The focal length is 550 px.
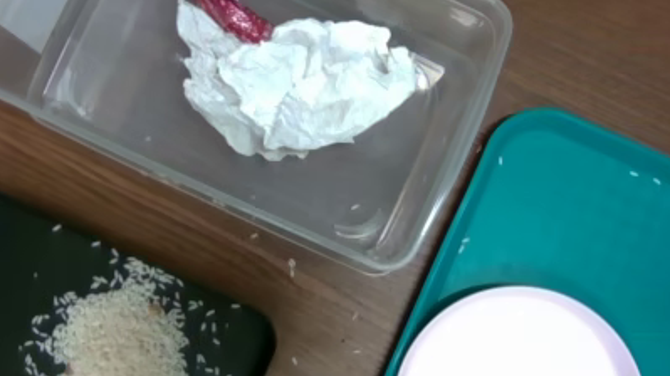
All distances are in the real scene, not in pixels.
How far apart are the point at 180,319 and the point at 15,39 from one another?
0.232 m

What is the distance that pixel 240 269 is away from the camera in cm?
42.2

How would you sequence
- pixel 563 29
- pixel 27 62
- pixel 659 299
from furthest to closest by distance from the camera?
1. pixel 563 29
2. pixel 659 299
3. pixel 27 62

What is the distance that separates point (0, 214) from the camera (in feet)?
1.358

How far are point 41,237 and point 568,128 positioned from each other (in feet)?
1.384

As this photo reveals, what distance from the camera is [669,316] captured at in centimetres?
42.8

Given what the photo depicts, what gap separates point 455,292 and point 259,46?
23.6 centimetres

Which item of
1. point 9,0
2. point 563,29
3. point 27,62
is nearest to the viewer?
point 9,0

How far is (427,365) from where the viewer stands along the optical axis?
1.349 ft

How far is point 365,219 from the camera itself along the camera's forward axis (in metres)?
0.426

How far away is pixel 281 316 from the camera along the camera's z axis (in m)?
0.418

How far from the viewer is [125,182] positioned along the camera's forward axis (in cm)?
42.6

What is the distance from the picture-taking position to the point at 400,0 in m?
0.395

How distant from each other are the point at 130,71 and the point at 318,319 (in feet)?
0.808

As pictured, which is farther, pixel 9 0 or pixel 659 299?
pixel 659 299

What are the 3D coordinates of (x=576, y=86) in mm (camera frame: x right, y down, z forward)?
(194, -81, 452)

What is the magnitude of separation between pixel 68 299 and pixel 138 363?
0.074 meters

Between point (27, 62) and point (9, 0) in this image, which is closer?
point (9, 0)

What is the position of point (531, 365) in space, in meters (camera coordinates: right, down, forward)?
(0.150, 0.136, 0.416)

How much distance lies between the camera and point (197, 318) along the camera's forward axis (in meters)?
0.411

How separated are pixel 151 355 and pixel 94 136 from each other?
0.168 meters

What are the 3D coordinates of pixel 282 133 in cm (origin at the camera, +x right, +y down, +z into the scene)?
(-3.7, -3.8, 38.4)

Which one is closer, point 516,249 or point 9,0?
point 9,0
